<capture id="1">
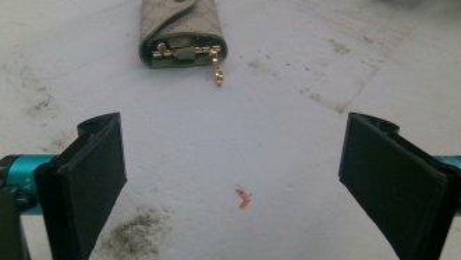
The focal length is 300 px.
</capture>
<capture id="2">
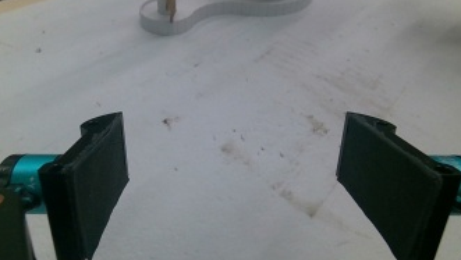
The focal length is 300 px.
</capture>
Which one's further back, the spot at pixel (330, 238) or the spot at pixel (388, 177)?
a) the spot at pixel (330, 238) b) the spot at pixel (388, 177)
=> a
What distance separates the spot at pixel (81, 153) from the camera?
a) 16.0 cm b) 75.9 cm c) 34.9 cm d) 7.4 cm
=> d
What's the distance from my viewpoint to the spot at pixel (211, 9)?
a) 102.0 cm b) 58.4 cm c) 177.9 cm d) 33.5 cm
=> d
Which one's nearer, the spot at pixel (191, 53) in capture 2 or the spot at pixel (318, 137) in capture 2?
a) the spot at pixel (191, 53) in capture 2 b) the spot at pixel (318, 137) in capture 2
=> b
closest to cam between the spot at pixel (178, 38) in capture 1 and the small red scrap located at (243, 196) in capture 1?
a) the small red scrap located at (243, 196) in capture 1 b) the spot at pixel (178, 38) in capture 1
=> a
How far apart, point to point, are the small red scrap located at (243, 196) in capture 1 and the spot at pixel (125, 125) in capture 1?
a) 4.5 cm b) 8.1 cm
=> b
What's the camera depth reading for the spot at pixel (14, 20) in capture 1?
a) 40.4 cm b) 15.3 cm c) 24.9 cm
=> c
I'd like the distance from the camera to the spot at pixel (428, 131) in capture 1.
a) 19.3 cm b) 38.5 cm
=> a
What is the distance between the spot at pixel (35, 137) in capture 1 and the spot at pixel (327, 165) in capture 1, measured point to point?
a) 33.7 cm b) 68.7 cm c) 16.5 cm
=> c
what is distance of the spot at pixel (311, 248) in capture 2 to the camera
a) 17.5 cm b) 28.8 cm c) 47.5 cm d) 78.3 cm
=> a
